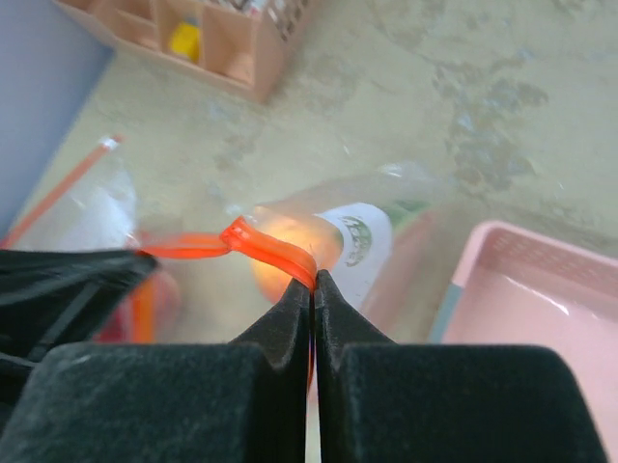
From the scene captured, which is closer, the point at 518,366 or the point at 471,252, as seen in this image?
the point at 518,366

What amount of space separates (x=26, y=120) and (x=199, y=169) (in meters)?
0.294

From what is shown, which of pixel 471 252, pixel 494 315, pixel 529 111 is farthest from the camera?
pixel 529 111

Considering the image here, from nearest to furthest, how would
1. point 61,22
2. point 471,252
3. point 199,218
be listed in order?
point 471,252 → point 199,218 → point 61,22

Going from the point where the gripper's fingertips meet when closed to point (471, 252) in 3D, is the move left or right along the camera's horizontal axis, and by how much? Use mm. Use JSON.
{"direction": "right", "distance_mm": 134}

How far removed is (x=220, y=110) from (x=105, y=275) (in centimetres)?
36.5

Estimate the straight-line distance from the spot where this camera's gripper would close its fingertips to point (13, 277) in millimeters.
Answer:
148

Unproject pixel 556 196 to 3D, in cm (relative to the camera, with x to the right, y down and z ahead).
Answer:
(25.1, -4.2, 39.0)

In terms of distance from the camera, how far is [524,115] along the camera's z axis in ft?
1.359

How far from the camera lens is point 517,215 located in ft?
1.300

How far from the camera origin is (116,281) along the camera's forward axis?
0.217m

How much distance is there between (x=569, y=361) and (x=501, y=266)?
10.6 centimetres

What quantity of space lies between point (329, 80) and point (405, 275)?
26.5 centimetres

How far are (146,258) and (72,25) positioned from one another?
54.2 centimetres

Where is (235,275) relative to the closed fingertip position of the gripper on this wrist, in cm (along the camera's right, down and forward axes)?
(-9.7, 3.2, 31.4)

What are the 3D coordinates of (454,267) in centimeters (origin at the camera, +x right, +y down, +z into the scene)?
(14.7, 3.3, 40.2)

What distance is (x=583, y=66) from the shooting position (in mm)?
409

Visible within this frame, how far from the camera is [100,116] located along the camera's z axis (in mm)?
574

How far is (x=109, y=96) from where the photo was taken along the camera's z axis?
0.577 metres

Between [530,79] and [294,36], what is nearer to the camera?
[530,79]

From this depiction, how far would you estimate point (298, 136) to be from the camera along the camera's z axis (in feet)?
1.574

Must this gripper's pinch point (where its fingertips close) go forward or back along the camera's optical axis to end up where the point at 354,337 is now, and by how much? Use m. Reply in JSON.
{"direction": "back", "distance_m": 0.068}

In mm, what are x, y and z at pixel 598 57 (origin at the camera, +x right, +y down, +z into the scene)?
(307, -195, 407)

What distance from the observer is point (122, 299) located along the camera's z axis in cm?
22.5

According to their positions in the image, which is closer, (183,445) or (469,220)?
(183,445)

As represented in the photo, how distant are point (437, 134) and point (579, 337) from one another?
253 mm

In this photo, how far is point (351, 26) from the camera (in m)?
0.493
